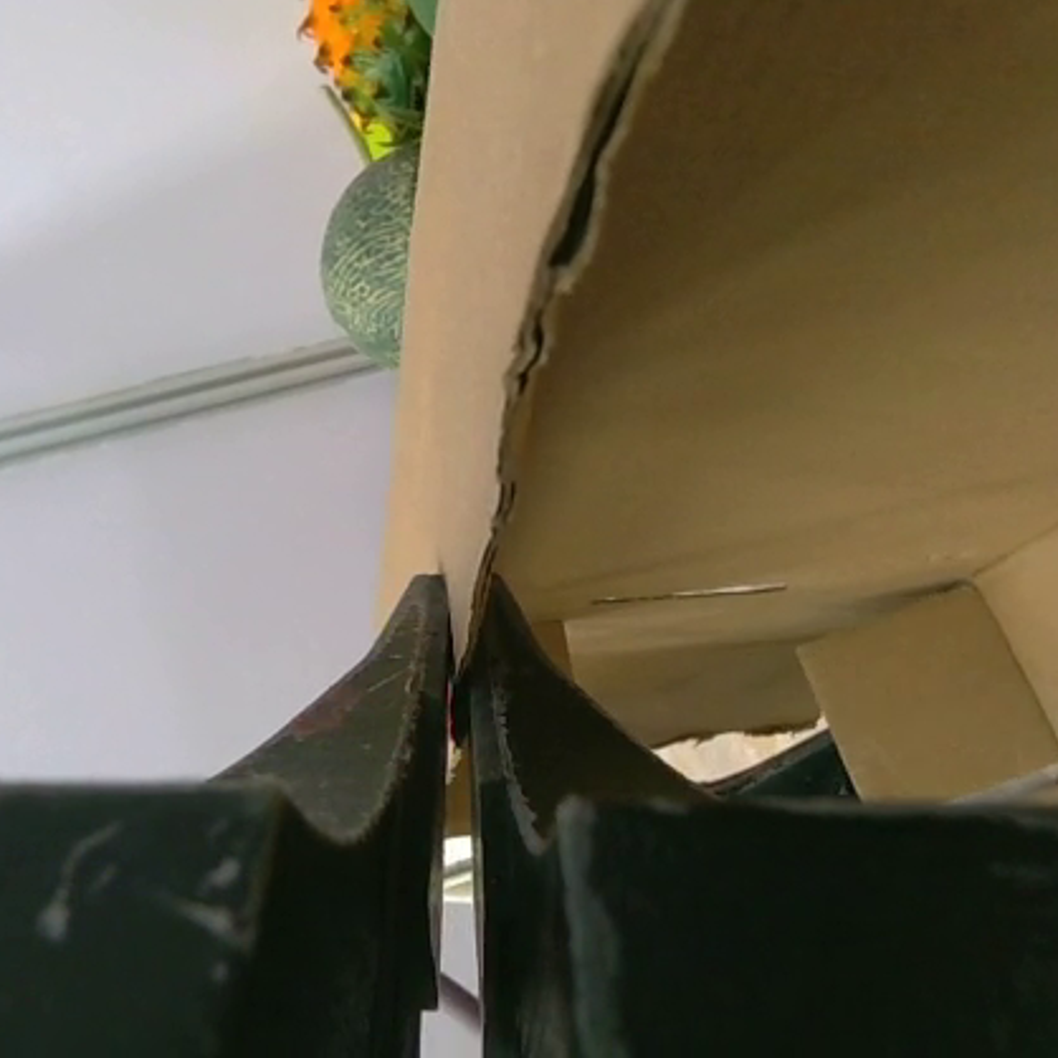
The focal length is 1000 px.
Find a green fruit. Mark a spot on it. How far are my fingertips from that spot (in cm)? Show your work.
Where the fingertips would meet: pixel (465, 593), depth ≈ 14.9 cm
Green fruit: pixel (370, 224), depth ≈ 47.0 cm
Forward = object depth - fingertip depth = 47.0 - 14.9 = 32.1 cm
Right of the fingertips ≈ -5.3 cm
Down from the fingertips ≈ -13.1 cm
Total distance = √(forward² + right² + down²) = √(32.1² + (-5.3)² + (-13.1)²) = 35.1 cm
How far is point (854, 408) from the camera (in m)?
0.176
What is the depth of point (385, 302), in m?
0.474
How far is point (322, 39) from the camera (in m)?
0.469
